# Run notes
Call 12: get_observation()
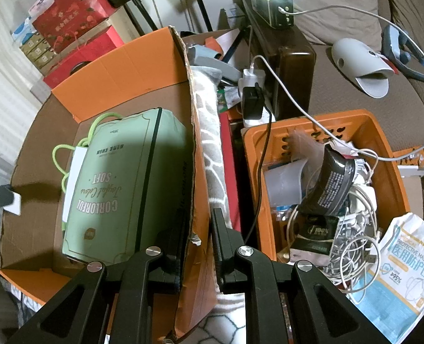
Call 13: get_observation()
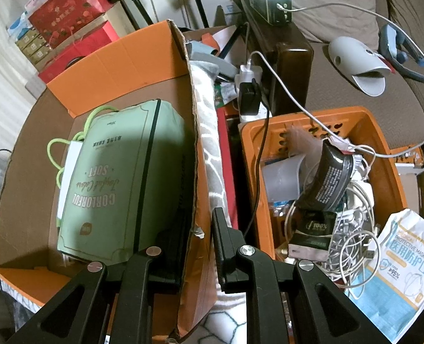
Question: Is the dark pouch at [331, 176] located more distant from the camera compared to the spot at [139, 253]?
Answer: yes

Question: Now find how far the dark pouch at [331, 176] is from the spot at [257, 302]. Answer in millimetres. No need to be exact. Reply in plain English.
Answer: Measured in 3D, the distance from the spot at [257, 302] to the dark pouch at [331, 176] is 207 mm.

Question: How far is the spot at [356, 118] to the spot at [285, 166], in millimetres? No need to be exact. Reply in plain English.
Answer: From the spot at [356, 118] to the spot at [285, 166] it is 172 mm.

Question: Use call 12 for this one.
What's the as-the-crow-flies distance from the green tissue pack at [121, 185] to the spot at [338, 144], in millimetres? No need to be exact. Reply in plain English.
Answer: Taking depth into account, the green tissue pack at [121, 185] and the spot at [338, 144] are 307 mm apart.

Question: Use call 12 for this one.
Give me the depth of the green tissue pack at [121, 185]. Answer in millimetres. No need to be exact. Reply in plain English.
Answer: The green tissue pack at [121, 185] appears at a camera distance of 114 mm.

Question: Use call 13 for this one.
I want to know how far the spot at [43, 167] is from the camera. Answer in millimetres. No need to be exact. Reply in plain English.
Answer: The camera is separated from the spot at [43, 167] by 205 mm.

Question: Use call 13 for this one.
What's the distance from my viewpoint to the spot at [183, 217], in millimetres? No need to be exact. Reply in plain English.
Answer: The camera is separated from the spot at [183, 217] by 98 mm.

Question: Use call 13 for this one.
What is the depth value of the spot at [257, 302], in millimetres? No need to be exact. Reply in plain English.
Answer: The spot at [257, 302] is at a depth of 52 mm.

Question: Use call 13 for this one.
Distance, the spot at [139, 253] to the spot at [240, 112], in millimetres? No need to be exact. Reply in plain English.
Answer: The spot at [139, 253] and the spot at [240, 112] sit about 382 mm from each other.

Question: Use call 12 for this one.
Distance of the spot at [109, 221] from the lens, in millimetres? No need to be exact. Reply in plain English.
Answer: The distance from the camera to the spot at [109, 221] is 105 mm.

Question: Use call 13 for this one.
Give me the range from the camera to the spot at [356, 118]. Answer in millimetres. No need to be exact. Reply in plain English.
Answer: The spot at [356, 118] lies at roughly 257 mm from the camera.

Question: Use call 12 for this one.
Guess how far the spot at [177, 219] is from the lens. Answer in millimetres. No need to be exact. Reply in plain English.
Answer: The camera sees the spot at [177, 219] at a depth of 99 mm.

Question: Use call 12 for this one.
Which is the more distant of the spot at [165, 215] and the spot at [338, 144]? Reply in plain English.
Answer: Of the spot at [165, 215] and the spot at [338, 144], the one with the larger depth is the spot at [338, 144].

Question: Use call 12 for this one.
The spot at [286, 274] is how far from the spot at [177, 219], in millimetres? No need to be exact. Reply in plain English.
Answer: The vector from the spot at [177, 219] to the spot at [286, 274] has a length of 61 mm.

